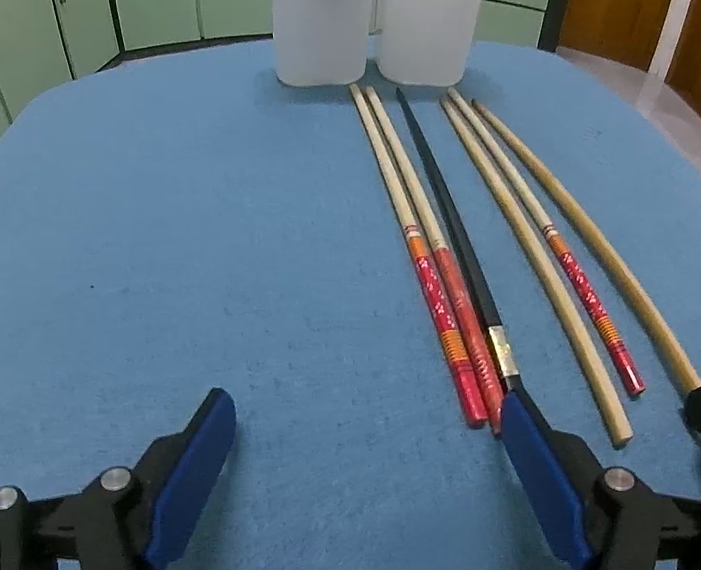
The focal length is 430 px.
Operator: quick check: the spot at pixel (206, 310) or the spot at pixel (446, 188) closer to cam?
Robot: The spot at pixel (206, 310).
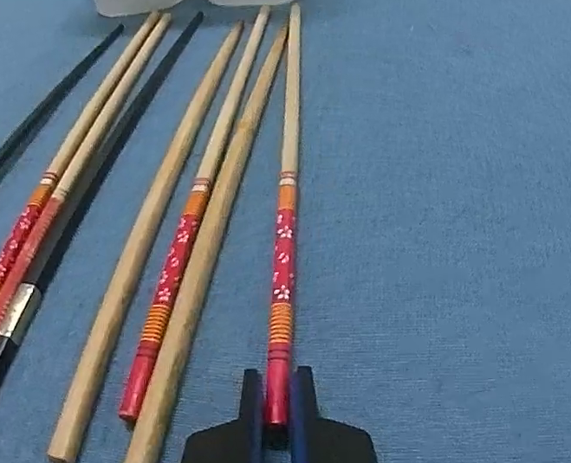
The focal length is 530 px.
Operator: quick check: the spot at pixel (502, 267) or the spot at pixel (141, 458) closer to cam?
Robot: The spot at pixel (141, 458).
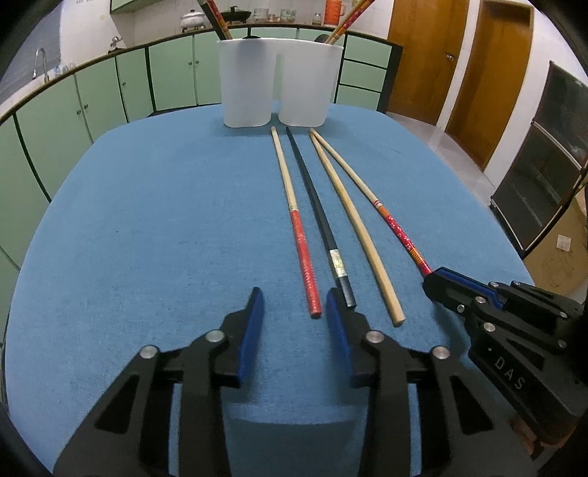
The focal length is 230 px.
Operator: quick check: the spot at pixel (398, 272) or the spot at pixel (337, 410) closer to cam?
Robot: The spot at pixel (337, 410).
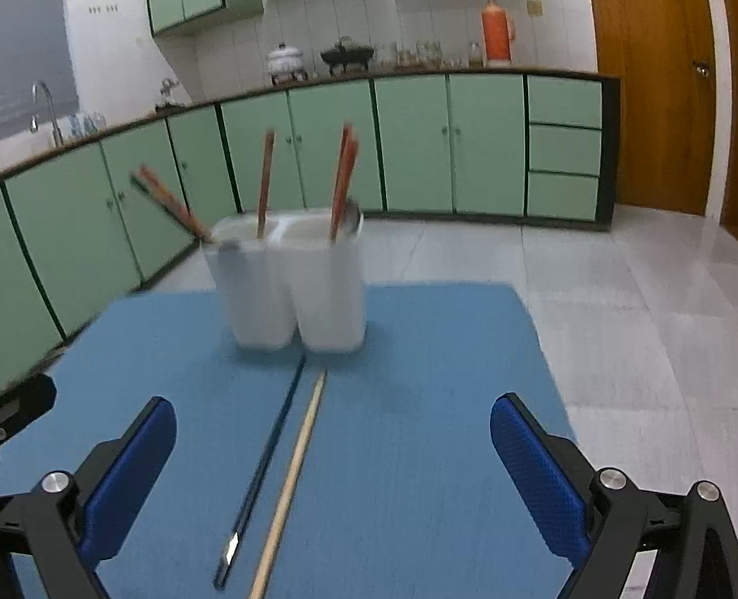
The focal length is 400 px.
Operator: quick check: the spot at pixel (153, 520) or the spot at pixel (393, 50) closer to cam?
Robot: The spot at pixel (153, 520).
